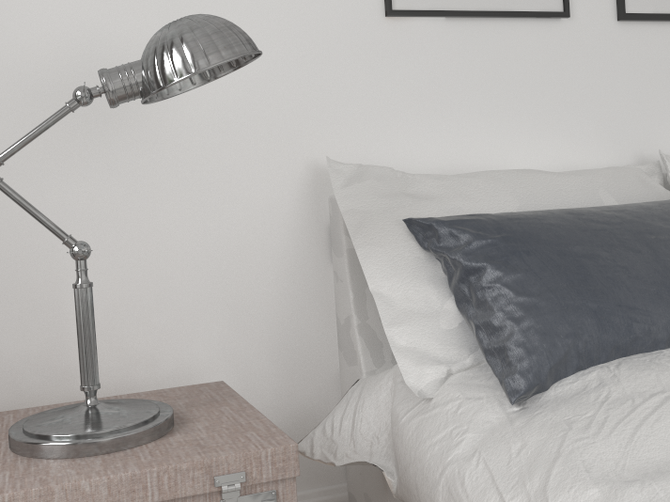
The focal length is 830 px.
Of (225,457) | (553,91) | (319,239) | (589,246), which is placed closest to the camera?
(225,457)

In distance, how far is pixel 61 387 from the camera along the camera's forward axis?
1.85 metres

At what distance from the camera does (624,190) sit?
2039 mm

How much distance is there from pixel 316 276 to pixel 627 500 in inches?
41.5

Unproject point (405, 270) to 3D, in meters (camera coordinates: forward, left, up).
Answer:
(1.73, -0.15, -0.04)

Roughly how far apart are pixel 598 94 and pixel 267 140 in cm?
97

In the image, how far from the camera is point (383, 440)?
1.74 metres

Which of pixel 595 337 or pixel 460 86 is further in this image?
pixel 460 86

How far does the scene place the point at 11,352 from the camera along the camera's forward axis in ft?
5.92

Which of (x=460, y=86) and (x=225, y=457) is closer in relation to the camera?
(x=225, y=457)

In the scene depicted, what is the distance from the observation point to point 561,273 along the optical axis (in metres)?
1.57

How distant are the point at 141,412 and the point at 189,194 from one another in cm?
66

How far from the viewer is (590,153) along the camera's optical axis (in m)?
2.31

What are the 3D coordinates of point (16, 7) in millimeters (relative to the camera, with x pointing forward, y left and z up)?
(1776, 692, 528)

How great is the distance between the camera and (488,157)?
2200 mm

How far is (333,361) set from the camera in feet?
6.79

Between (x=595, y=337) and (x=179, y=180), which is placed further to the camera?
(x=179, y=180)

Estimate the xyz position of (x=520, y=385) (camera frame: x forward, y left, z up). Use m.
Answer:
(1.45, -0.32, -0.23)

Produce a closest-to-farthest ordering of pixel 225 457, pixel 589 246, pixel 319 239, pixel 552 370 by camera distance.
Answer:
pixel 225 457 < pixel 552 370 < pixel 589 246 < pixel 319 239

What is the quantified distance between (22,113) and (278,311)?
2.42 feet

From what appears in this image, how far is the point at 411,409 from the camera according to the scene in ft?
5.28

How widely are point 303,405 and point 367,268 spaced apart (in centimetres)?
47

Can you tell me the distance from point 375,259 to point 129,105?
66cm
